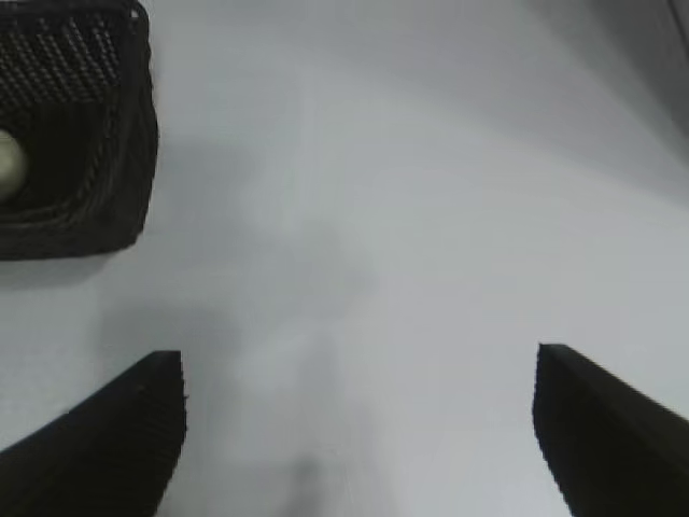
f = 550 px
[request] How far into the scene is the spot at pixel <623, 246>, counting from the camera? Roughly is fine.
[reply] ~15 in
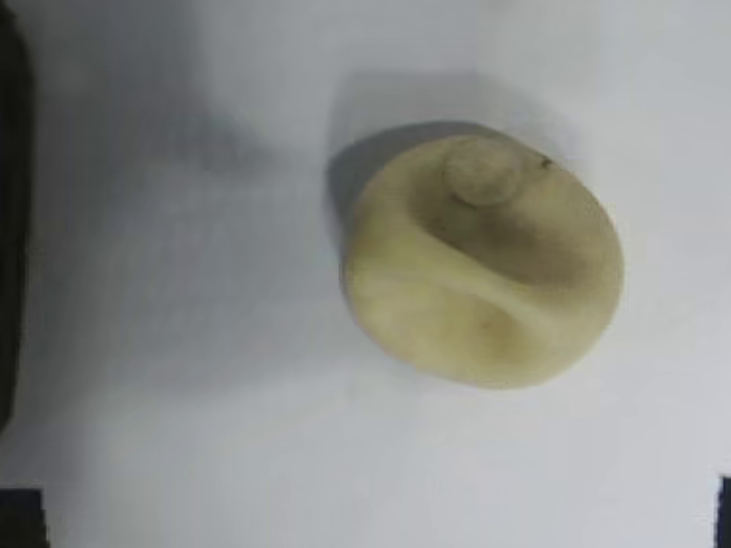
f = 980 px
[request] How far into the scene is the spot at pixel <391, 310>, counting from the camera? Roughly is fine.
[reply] ~9 in
